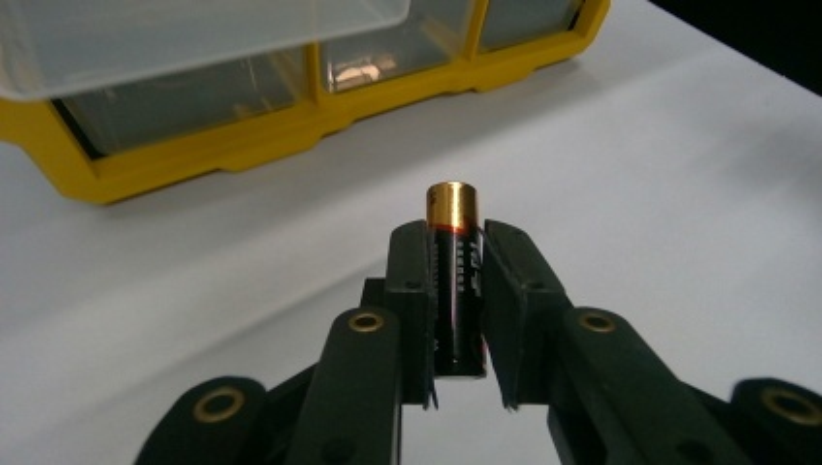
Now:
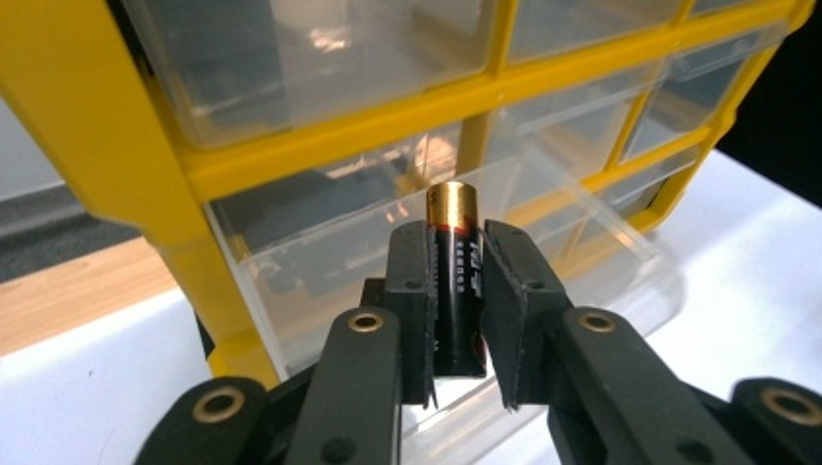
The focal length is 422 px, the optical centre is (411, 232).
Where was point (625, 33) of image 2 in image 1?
out of view
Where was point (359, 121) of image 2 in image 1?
out of view
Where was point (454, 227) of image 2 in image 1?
moved
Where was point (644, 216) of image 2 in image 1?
[565, 36]
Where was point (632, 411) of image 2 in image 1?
on the gripper
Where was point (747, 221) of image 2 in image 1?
[676, 62]
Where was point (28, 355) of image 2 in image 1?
out of view
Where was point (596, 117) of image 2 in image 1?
out of view
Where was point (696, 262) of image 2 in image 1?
[618, 90]
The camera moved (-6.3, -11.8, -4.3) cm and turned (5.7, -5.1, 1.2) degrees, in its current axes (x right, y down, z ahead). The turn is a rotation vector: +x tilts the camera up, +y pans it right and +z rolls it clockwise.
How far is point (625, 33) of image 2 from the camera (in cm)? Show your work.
In image 1: out of view, so can't triangulate
Estimated depth ≈ 19.9 cm
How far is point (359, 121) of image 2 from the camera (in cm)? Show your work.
In image 1: out of view, so can't triangulate
Estimated depth ≈ 14.4 cm
